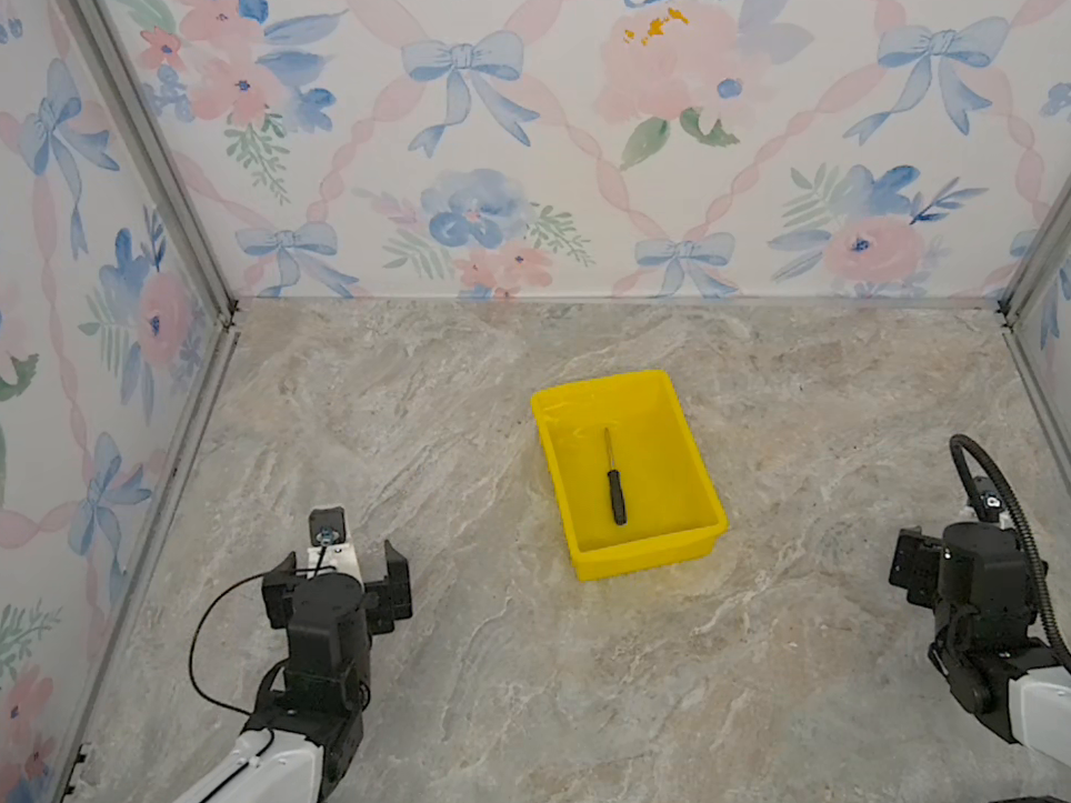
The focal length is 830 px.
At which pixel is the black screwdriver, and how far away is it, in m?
(614, 475), 1.026 m
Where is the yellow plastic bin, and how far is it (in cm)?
(676, 512), 98.8 cm
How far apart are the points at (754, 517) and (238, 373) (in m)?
0.723
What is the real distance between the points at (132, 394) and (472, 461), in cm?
43.1
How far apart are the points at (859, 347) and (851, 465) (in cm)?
21.2
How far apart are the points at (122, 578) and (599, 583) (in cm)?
58.0
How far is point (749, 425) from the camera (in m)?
1.092
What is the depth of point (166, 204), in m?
1.079
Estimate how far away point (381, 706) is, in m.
0.867
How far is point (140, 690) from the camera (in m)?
0.877
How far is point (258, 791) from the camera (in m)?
0.551
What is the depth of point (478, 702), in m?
0.868
